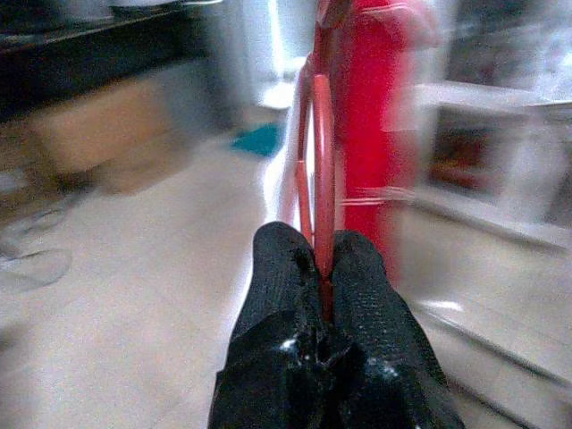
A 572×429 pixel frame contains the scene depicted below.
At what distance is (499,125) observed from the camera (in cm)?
97.8

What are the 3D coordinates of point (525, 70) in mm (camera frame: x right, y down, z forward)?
(596, -344, 883)

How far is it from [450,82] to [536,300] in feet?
2.06

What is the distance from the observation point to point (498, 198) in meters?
1.05

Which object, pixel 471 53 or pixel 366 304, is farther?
pixel 471 53

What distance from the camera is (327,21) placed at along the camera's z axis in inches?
3.59

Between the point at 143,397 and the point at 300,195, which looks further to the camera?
the point at 143,397

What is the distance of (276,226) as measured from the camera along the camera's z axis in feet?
0.31

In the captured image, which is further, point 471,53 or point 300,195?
point 471,53

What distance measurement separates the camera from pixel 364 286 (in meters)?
0.07

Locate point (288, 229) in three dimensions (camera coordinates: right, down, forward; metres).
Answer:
(0.001, 0.005, 0.093)

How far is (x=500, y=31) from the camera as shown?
2.962 feet

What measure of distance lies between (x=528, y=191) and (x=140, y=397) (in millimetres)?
1123

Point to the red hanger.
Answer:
(319, 153)

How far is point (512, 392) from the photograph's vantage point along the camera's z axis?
79.8 cm

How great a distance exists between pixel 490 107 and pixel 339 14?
3.339 feet

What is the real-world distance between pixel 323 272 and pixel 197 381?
2.929 feet

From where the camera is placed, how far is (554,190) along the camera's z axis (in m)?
0.94
